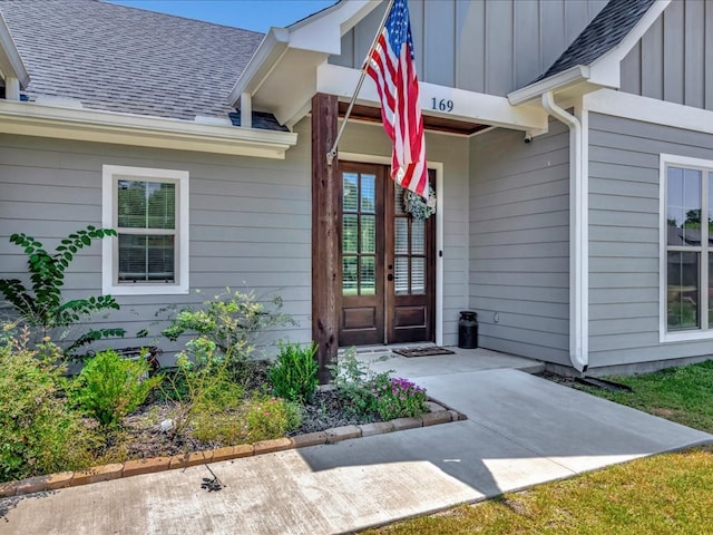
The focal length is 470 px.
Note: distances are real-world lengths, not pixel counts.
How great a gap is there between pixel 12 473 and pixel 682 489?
12.3 ft

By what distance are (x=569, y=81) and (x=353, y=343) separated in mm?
3773

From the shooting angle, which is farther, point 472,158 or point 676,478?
point 472,158

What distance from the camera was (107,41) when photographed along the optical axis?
5.89 meters

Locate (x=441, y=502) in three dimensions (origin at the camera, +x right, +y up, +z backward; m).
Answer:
(0.45, -1.23, -2.48)

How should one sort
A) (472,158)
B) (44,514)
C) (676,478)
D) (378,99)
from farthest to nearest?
(472,158)
(378,99)
(676,478)
(44,514)

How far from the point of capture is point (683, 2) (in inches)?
228

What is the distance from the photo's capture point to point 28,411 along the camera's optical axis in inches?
107

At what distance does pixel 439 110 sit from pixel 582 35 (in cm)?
240

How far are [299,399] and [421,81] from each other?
3.27 metres

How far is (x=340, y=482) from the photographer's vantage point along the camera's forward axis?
106 inches

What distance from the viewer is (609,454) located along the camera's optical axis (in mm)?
3094

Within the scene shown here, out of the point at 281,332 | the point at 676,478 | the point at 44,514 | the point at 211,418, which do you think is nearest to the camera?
the point at 44,514

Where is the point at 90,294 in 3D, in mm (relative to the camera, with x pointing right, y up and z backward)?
(-2629, -270, -4691)

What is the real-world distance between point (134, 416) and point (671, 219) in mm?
6077

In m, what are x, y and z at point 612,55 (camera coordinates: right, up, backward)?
(2.50, 2.07, -4.63)

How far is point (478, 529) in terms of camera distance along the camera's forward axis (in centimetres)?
225

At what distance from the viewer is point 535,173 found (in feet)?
18.2

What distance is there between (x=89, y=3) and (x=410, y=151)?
242 inches

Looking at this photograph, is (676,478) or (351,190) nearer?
(676,478)

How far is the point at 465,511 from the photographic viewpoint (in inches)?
95.3

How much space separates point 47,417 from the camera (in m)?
2.77

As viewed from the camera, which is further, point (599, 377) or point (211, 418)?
point (599, 377)
